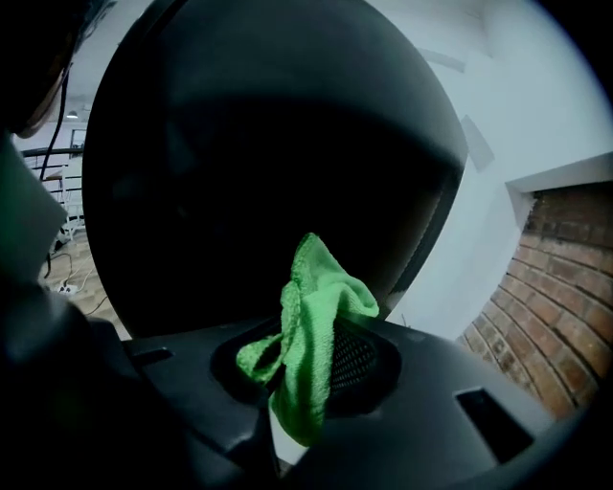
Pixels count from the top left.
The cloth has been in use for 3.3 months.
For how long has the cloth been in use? 3.3 months
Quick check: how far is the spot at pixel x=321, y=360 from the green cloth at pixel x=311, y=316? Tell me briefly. About 2.8 cm.
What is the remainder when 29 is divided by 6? The remainder is 5.
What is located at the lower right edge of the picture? A brick wall
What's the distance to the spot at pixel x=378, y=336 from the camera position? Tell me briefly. 5.6 cm, roughly.
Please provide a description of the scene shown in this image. A fisheye view shows a bright green cloth over a black mechanical device, with a large dark surface behind it and a white and brick wall to the right.
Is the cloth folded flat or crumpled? The cloth is crumpled.
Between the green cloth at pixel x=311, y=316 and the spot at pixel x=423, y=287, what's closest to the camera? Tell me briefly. The green cloth at pixel x=311, y=316.
